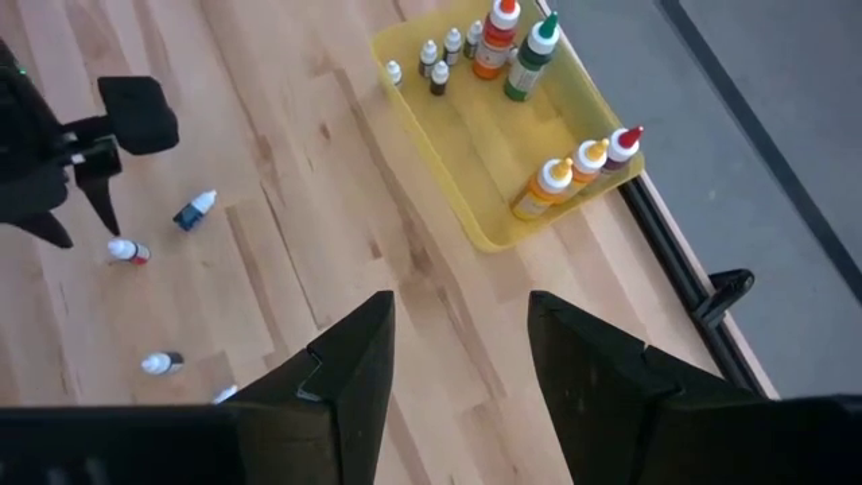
### In the tool frame, what's the up-or-down component of the offset to the white cap at 428,49 from the tool axis (cm)? Roughly is fine. Just the number. Use signs: + is up.
8

### What distance is the yellow tray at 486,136 from the camera at (cm)? Roughly is fine. Just the number.
50

### How much further along its pointing direction must the tool tip go to reach the level of the red cap at 629,136 (cm)? Roughly is fine. Just the number.
30

### Left or right: which way must the jaws travel to line up with the yellow tray?
right

### How far should the fingers shift up or down, in the wrist frame, to be in line with the green cap at 548,26 (cm)? Roughly is fine. Just the number. Use signs: + is up.
10

### The red cap at 629,136: left or right of the hand?
right

### Give the lateral move that would center the gripper on the green cap at 548,26. Measure in cm. Roughly is fine. Just the number. Use signs: + is right.
10

### How far past the fingertips, in the pointing direction, is the white cap at 428,49 (cm)? Roughly is fine. Just the number.
42

